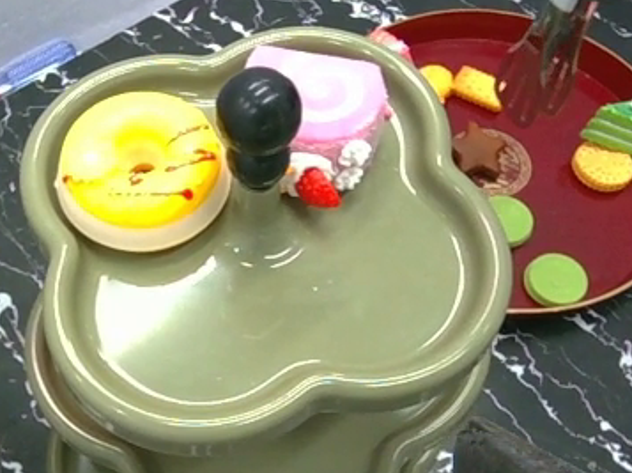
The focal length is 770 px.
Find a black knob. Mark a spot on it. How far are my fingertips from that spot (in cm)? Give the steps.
Where the fingertips would meet: at (223, 426), depth ~ 14.9 cm
Black knob: at (257, 96), depth ~ 24.6 cm
Forward = object depth - fingertip depth = 24.6 - 14.9 = 9.7 cm
Right of the fingertips ~ 0.9 cm
Down from the fingertips ~ -9.4 cm
Distance = sqrt(forward**2 + right**2 + down**2) = sqrt(9.7**2 + 0.9**2 + (-9.4)**2) = 13.5 cm
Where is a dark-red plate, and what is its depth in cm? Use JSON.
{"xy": [616, 231], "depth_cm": 59.1}
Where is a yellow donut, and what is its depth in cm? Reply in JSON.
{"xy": [142, 172], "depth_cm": 29.3}
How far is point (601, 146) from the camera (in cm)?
61.0
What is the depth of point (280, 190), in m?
0.308
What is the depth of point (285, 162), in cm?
27.3
